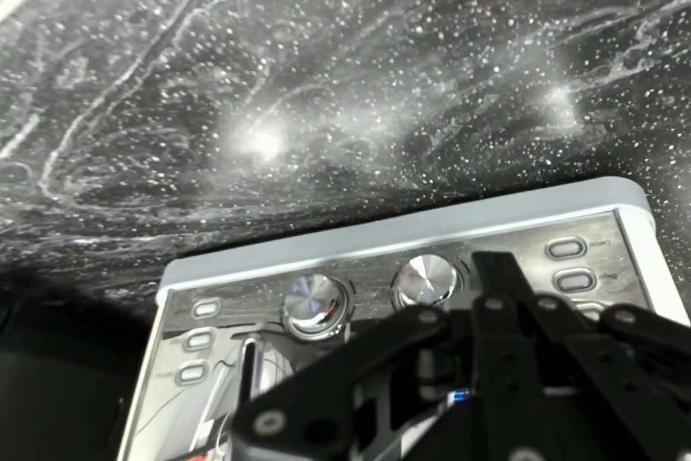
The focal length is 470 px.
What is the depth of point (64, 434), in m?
0.28
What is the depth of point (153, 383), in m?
0.23
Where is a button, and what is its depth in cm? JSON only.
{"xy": [577, 279], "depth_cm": 20.4}
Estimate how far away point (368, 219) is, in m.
0.26
